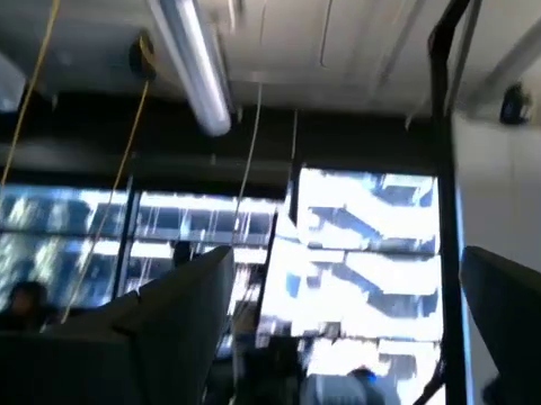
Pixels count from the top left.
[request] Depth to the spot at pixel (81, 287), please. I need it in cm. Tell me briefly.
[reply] The depth of the spot at pixel (81, 287) is 324.9 cm.
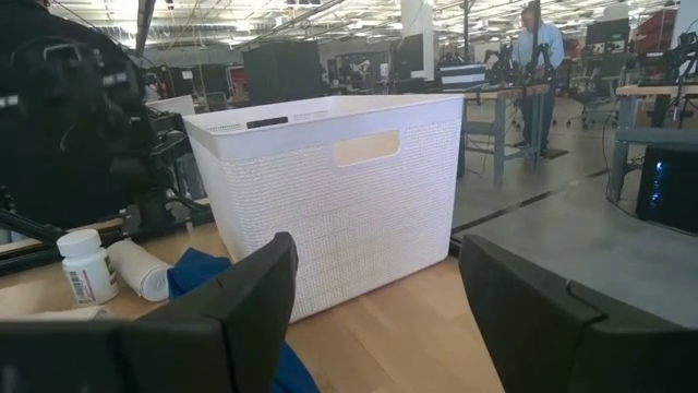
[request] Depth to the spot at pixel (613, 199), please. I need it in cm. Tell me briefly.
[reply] The depth of the spot at pixel (613, 199) is 265.5 cm.
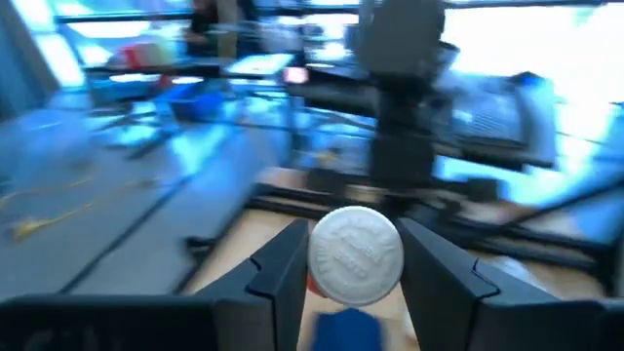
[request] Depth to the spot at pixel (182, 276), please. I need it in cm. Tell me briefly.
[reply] The depth of the spot at pixel (182, 276) is 61.8 cm.
